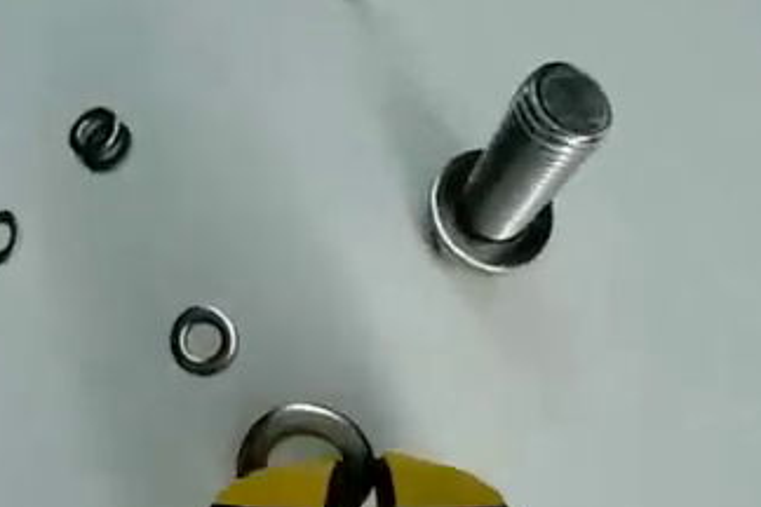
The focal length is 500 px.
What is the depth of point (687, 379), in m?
0.128
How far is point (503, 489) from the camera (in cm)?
12.0
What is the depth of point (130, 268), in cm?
14.0
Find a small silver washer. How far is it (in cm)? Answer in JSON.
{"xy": [198, 318], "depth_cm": 13.5}
